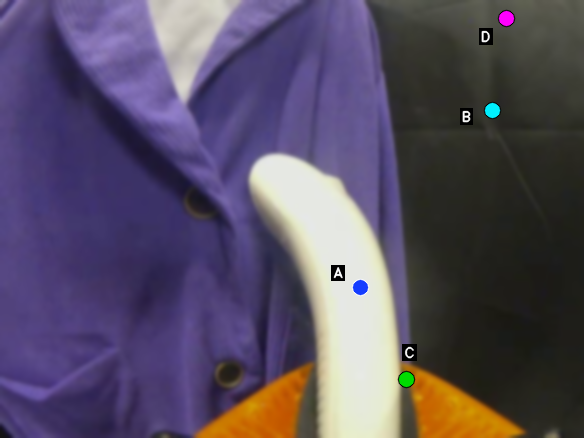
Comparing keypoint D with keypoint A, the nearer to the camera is keypoint A.
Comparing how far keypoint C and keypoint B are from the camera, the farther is keypoint B.
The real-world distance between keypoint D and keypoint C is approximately 0.74 m.
